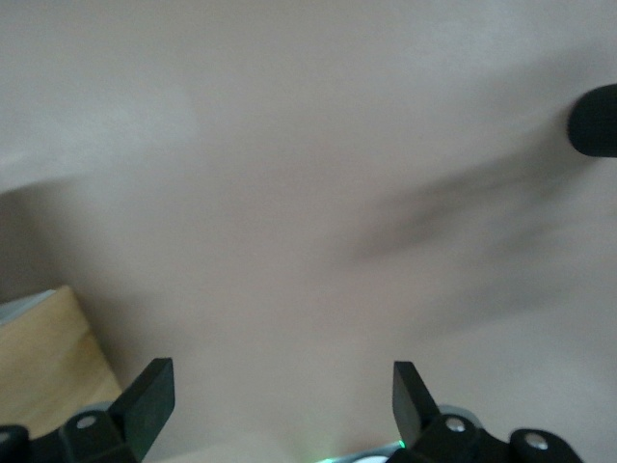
Q: Tell me how far into the scene point (267, 289) sits, measured from the camera.
A: 0.562 meters from the camera.
Q: Tell me how far into the scene point (183, 360) sits, measured from the camera.
A: 0.583 meters from the camera.
Q: Tell me how far into the scene point (181, 211) sits, measured from the camera.
A: 0.527 meters from the camera.
Q: Tell me how far into the scene point (167, 328) sits, measured from the camera.
A: 0.568 meters from the camera.
Q: Tell me how far into the scene point (587, 272) sits, measured from the camera.
A: 0.582 meters from the camera.
Q: Tell me how far into the scene point (133, 209) sits, measured from the camera.
A: 0.523 meters from the camera.
Q: Give an estimate of the distance between point (267, 289) and point (133, 209).
A: Estimated: 0.222 meters.
Q: What is the distance between point (181, 211) and point (587, 272), measured point to point?
A: It's about 0.628 meters.
